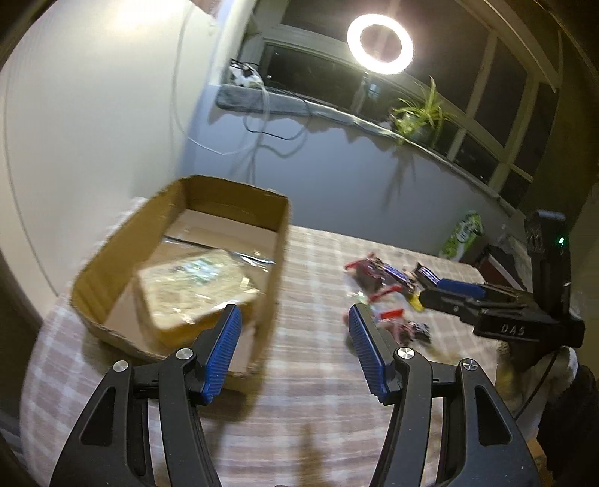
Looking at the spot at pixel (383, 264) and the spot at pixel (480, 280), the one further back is the spot at pixel (480, 280).
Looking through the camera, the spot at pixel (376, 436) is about 15.2cm away.
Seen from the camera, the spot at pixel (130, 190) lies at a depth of 32.9cm.
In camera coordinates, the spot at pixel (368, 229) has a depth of 88.8cm.
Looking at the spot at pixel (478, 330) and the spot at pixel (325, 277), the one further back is the spot at pixel (325, 277).
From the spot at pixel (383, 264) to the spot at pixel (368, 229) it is 56.5cm.
